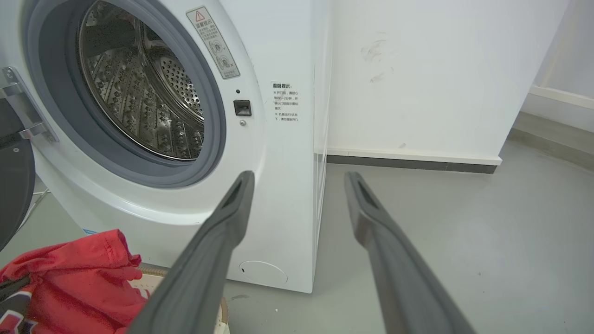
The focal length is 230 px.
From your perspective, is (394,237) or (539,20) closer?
(394,237)

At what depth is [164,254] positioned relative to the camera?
0.56 metres

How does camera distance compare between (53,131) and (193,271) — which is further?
(53,131)

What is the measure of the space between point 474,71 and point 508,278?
61.1cm

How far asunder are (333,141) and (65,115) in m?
0.82

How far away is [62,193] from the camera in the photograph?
49.6 cm

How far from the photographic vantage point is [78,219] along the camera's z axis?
0.55 m

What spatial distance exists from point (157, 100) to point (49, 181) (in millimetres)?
306

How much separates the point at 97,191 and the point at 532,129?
1.72 m

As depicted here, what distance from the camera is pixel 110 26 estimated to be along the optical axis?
0.48 meters

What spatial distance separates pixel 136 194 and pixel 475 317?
2.613 feet

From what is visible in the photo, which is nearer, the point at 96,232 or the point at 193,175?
the point at 193,175

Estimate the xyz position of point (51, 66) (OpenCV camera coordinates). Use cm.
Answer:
(-40.4, -16.1, 36.1)

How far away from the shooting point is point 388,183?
2.983ft

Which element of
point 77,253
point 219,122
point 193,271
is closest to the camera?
point 193,271

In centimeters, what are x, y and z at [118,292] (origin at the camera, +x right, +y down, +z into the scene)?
(-19.2, 14.0, 24.1)

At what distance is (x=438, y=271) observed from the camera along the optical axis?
0.57 m

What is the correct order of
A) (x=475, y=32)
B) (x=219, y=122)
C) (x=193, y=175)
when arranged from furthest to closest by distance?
(x=475, y=32), (x=193, y=175), (x=219, y=122)

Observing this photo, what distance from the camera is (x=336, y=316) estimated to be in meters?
0.52

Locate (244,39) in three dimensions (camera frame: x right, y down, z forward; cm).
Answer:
(-5.4, -13.4, 24.6)

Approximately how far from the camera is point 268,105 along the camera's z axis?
284 mm

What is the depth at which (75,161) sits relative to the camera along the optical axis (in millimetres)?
455

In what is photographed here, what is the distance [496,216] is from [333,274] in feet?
1.93
